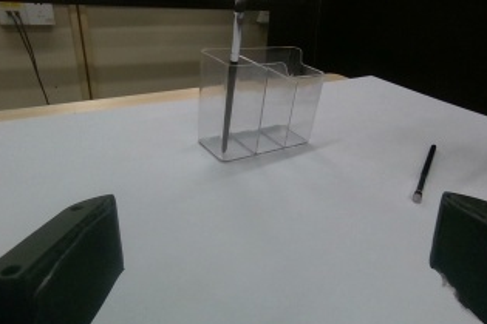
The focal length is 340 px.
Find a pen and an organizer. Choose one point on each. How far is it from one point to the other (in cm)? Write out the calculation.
Pen: pixel (416, 196), depth ≈ 32.6 cm
Organizer: pixel (277, 84), depth ≈ 33.3 cm
Offset across the image ≈ 17.5 cm
Depth offset = 33.3 − 32.6 = 0.7 cm
Distance = √(offset across the image² + depth offset²) = √(17.5² + 0.7²) = 17.5 cm
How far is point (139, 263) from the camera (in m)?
0.227
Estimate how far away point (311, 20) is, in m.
1.443
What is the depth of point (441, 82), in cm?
109.3
